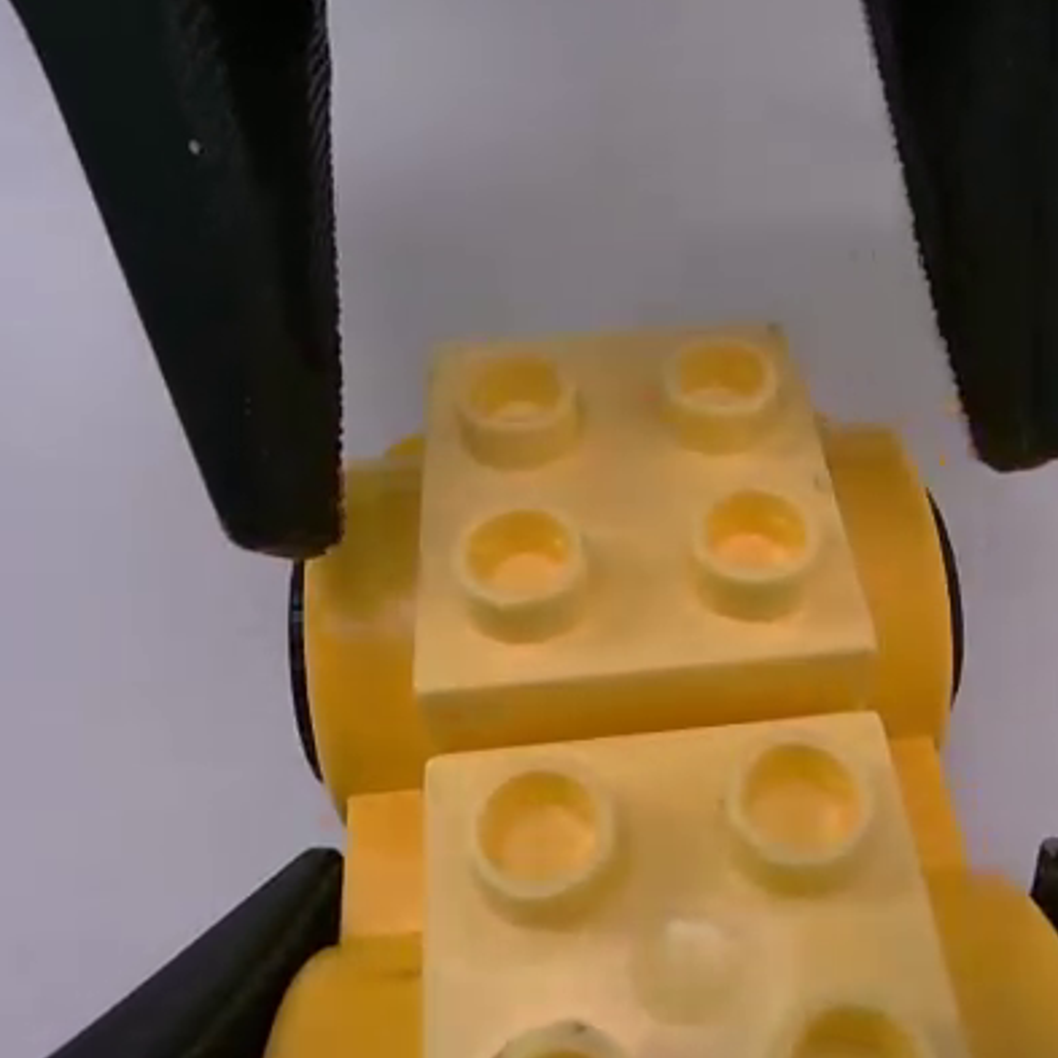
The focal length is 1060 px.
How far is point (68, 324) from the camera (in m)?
0.153
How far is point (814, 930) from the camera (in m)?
0.063
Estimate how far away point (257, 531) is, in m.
0.073
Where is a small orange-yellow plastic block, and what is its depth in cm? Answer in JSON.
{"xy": [685, 954], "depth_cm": 6.2}
